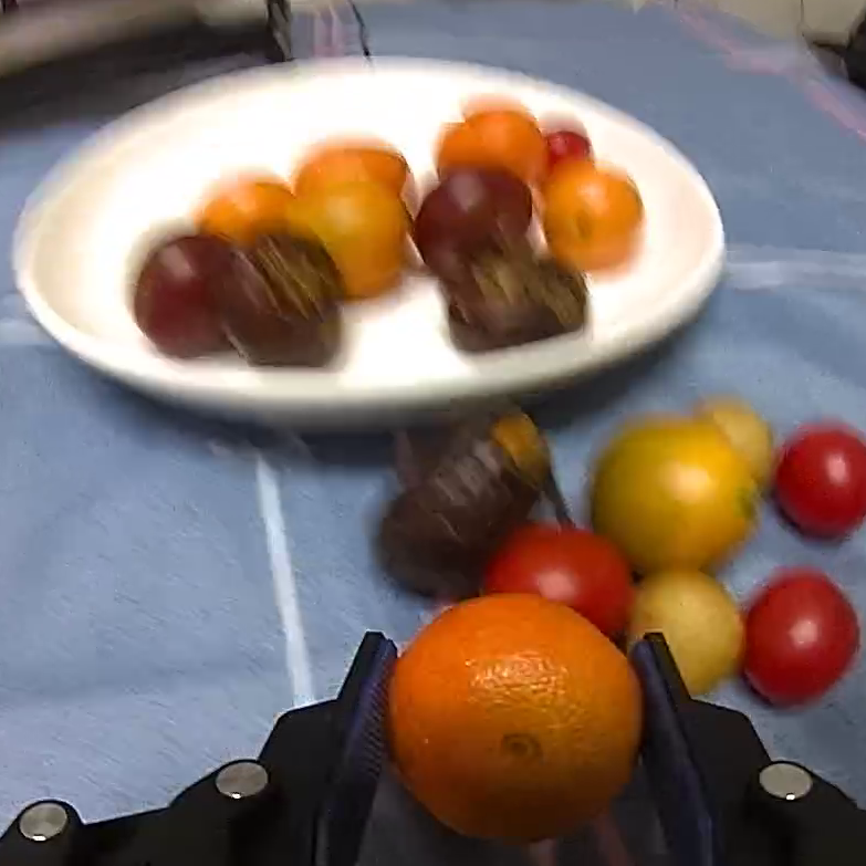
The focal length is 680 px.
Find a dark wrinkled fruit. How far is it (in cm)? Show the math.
Position in the image: (450, 521)
Endpoints: (422, 468), (509, 535)
Size in the image = sqrt((509 - 422)^2 + (535 - 468)^2) = 110 px
Real size: about 2.1 cm
Depth = focal length * real size / size in the image = 680 * 2.1 / 110 = 13.0 cm
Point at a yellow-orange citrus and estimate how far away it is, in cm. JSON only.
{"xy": [671, 493], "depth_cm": 13.9}
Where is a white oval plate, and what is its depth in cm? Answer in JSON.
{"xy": [102, 311], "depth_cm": 18.9}
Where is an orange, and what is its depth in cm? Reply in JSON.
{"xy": [517, 717], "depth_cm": 10.0}
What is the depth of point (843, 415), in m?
0.205
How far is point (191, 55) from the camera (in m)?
0.315
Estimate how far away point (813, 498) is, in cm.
16.2
